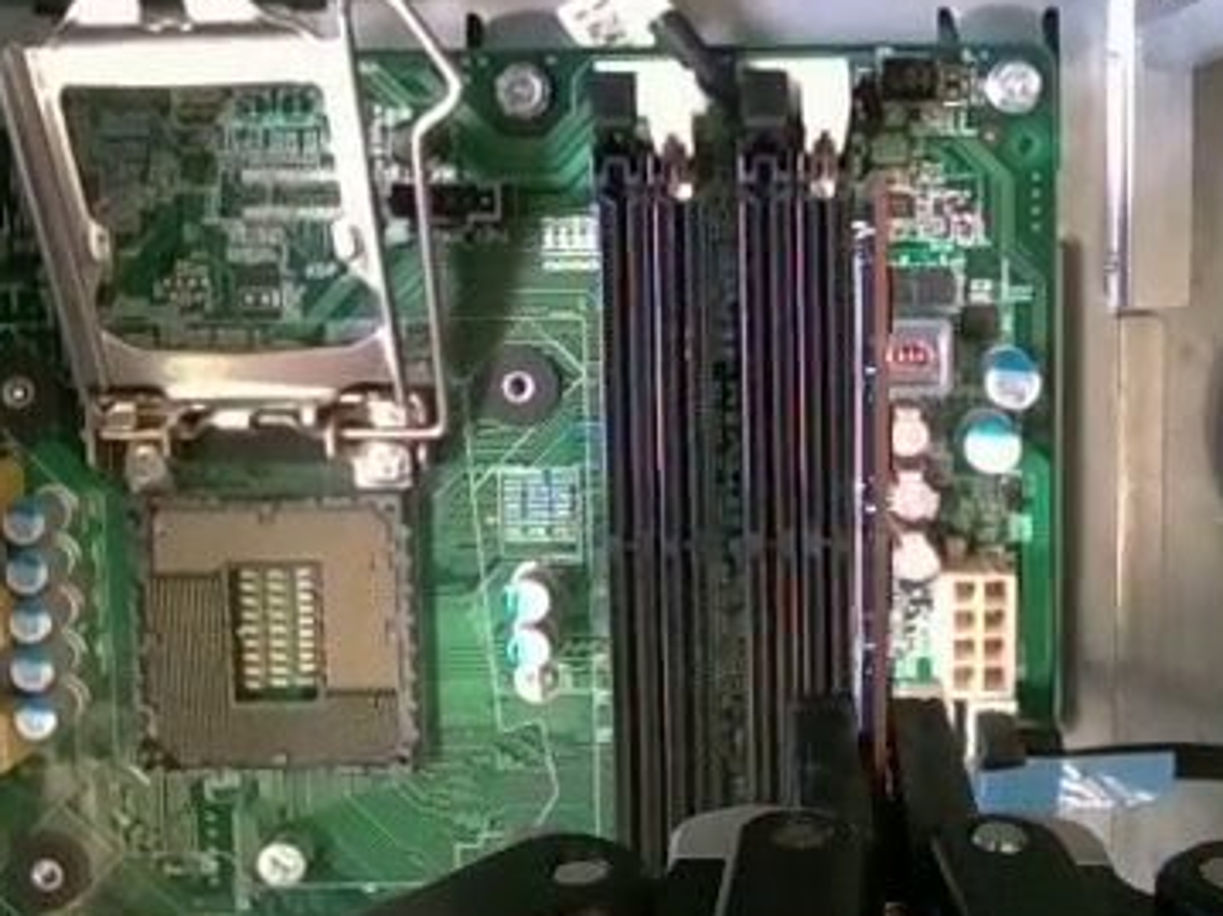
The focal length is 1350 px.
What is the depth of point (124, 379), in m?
0.193
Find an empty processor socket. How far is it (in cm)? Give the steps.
Position in the image: (274, 648)
Edge pixels: (144, 633), (407, 633)
Apparent size = 407 - 144 = 263 px
Physical size ≈ 3.9 cm
Distance from the camera = focal length × physical size / apparent size = 1350 × 3.9 / 263 = 20.0 cm
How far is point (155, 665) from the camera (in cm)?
20.1
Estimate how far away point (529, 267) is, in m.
0.199
